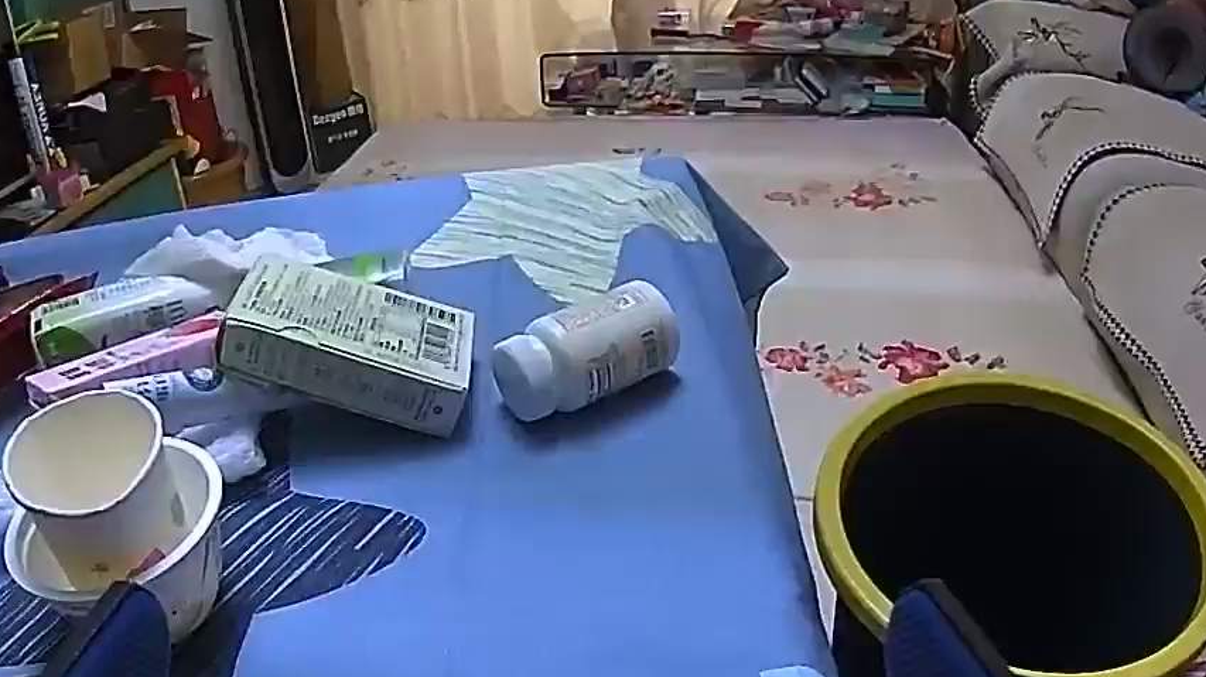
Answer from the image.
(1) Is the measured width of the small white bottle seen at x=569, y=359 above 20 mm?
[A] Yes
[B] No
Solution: [A] Yes
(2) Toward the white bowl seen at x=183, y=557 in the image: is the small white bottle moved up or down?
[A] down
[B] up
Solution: [A] down
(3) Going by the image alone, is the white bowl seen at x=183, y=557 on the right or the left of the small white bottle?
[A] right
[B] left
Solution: [B] left
